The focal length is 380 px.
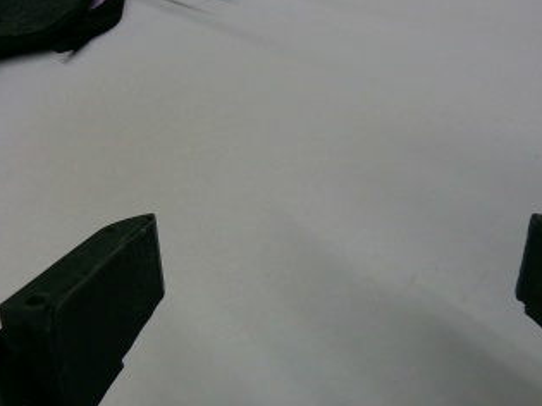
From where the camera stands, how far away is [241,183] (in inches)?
7.29

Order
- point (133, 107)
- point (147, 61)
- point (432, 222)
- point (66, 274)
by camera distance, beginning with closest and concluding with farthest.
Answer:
point (66, 274) → point (432, 222) → point (133, 107) → point (147, 61)

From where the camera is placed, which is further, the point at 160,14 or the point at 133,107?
the point at 160,14

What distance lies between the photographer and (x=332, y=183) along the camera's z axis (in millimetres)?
171

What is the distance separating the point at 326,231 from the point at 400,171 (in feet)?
0.147

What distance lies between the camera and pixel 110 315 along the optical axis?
73 millimetres

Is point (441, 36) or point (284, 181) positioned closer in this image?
point (284, 181)

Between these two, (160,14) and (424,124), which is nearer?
(424,124)

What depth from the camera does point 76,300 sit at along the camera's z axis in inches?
2.52

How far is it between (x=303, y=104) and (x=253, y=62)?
0.060 meters

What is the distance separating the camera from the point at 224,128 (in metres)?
0.214

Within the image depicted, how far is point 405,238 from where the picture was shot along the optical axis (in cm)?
14.5

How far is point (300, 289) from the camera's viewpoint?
0.144m

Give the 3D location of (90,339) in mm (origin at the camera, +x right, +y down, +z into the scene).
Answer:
(-31, 24, 67)

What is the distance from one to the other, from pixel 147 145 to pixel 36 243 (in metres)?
0.075

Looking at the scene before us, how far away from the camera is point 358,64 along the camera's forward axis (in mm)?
219

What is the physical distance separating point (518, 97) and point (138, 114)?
0.711 feet

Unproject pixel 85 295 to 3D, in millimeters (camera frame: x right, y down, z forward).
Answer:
(-31, 16, 66)

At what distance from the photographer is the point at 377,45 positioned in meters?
0.226

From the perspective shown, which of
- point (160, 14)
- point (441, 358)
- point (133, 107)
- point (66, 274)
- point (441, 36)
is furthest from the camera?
point (160, 14)

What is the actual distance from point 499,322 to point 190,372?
10.8 cm

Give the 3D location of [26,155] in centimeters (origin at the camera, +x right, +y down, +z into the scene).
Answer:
(-15.1, -3.0, 24.6)

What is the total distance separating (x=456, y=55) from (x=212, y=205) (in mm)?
159
